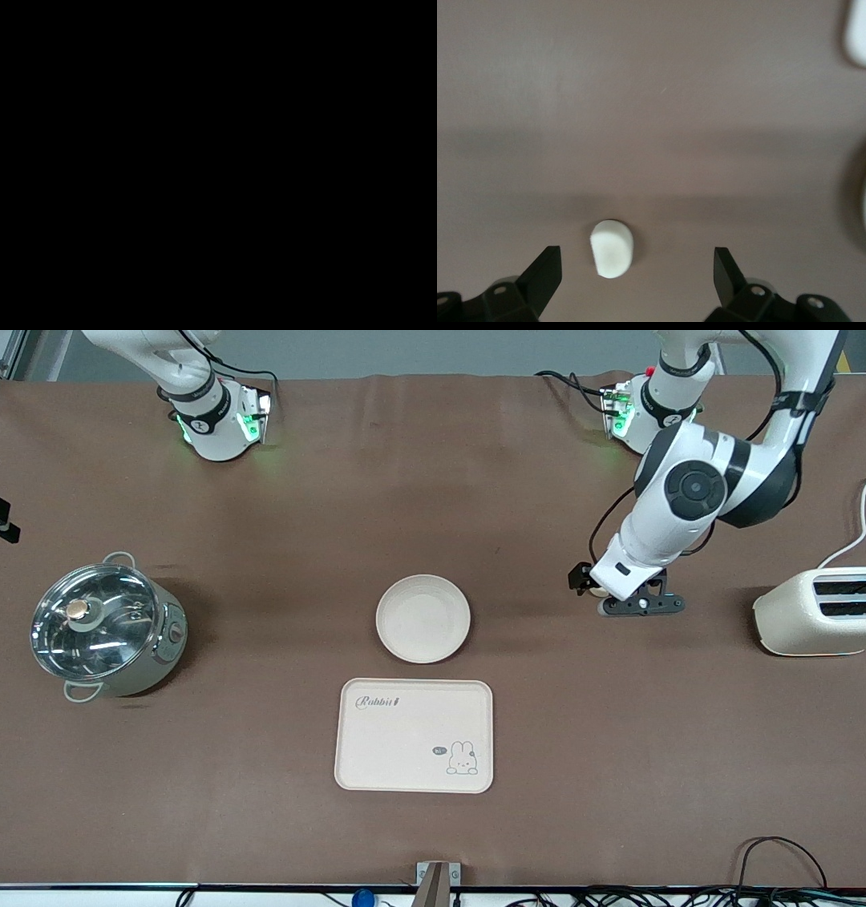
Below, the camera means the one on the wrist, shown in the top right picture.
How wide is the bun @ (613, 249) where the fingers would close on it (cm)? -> 4.9
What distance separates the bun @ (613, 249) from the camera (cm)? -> 30.0
